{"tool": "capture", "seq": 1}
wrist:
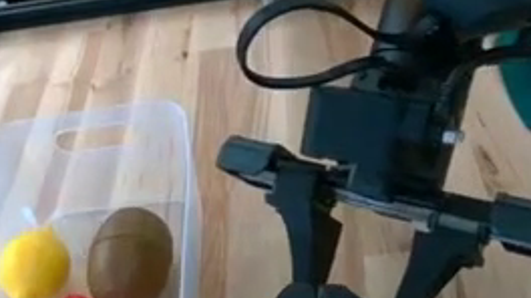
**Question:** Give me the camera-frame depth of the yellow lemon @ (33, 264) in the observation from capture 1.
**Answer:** 419 mm.

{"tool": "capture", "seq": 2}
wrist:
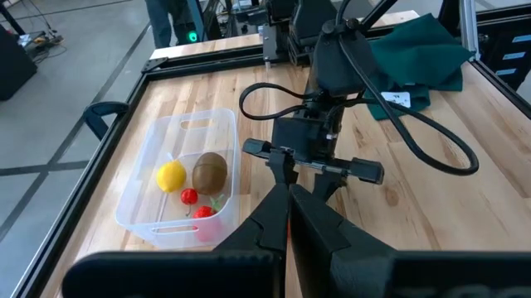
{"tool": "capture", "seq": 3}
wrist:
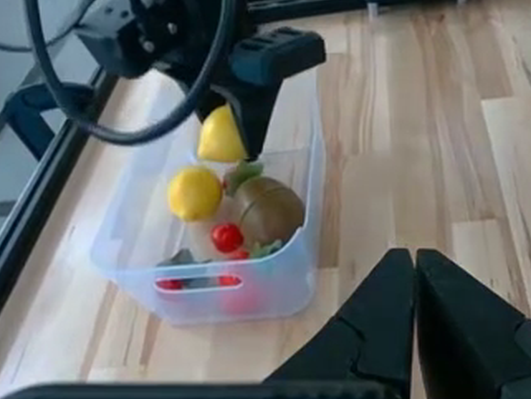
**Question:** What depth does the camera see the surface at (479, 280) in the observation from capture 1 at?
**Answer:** 390 mm.

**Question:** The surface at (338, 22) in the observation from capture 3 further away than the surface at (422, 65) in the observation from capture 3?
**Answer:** Yes.

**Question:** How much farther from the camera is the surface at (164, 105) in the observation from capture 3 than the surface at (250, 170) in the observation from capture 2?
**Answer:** 181 mm.

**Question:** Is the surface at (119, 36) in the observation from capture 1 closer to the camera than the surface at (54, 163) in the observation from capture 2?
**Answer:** Yes.

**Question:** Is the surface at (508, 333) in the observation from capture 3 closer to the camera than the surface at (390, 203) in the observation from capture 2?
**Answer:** Yes.

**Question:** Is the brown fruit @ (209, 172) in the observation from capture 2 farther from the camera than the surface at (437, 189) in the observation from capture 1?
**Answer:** Yes.

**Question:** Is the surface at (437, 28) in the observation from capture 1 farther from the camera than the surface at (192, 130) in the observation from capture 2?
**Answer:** No.

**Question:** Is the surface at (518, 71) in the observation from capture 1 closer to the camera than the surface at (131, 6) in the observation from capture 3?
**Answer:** No.

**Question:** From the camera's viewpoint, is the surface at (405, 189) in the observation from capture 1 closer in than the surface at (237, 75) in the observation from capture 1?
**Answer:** Yes.

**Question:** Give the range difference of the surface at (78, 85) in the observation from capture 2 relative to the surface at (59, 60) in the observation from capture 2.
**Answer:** -508 mm.

